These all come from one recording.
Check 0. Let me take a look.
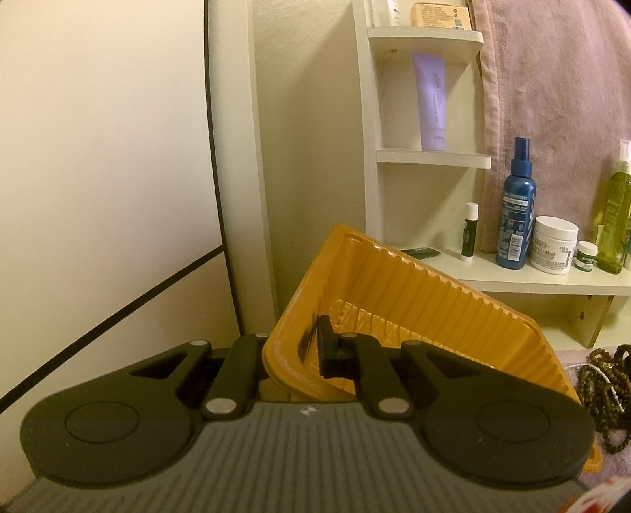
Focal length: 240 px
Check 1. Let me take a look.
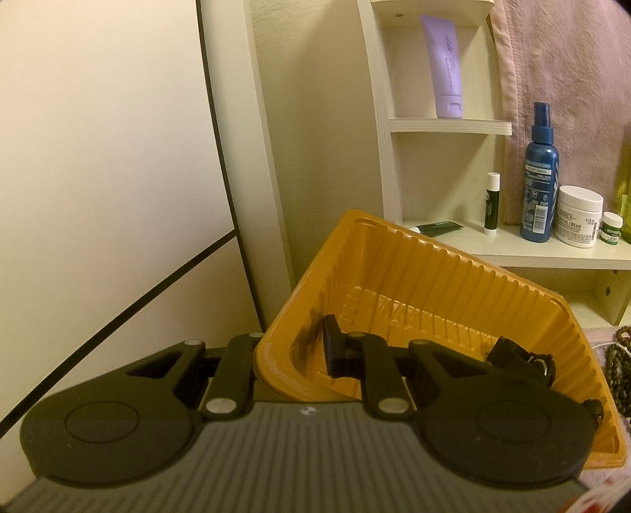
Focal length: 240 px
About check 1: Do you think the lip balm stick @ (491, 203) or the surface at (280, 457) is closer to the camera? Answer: the surface at (280, 457)
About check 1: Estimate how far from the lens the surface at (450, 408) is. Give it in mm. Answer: about 48 millimeters
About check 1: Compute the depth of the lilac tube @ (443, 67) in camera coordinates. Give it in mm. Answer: about 215 millimeters
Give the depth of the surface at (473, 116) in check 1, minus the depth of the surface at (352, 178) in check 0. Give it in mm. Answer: -247 millimeters
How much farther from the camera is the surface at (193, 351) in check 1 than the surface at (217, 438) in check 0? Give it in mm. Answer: 39 millimeters
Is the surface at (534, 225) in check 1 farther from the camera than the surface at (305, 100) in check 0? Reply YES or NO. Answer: NO
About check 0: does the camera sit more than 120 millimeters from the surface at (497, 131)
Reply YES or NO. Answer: YES
